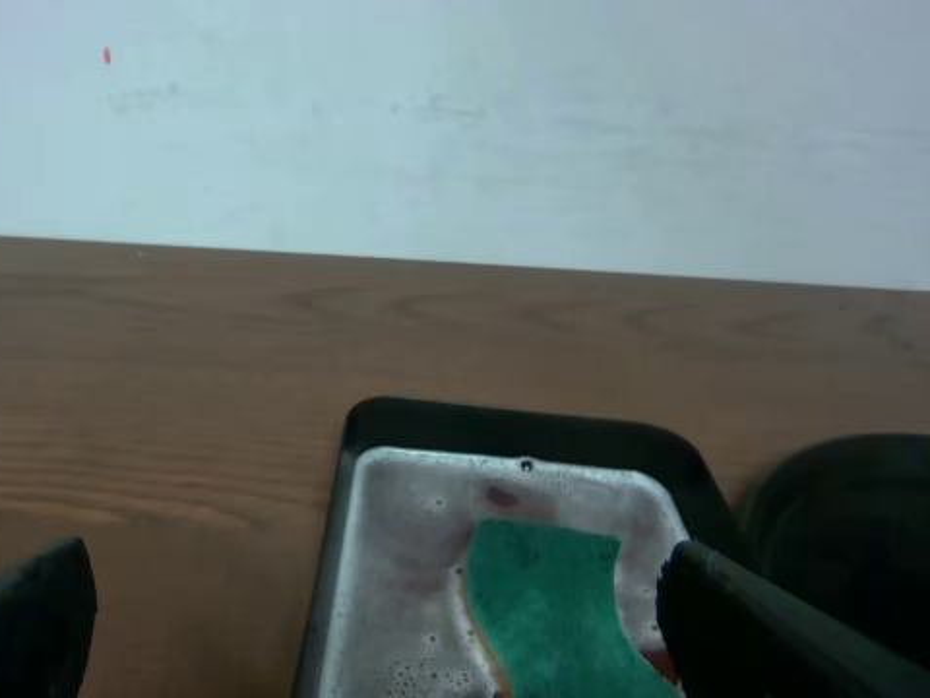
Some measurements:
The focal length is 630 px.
- In the eye-in-hand camera, how far vertically is the green sponge at x=539, y=582 from the gripper's approach line?
- Move 12.7 centimeters down.
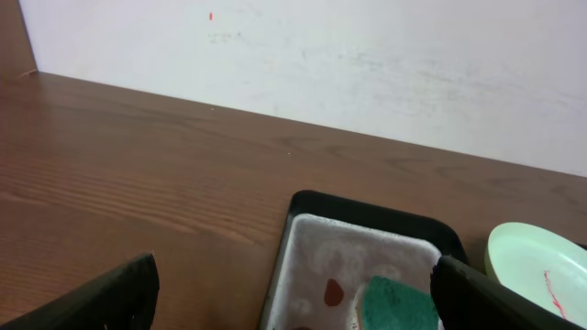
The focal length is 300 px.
- In the eye-in-hand camera, how far vertically is the green sponge at x=396, y=307 from the gripper's approach line?
- Move 13.9 centimeters down.
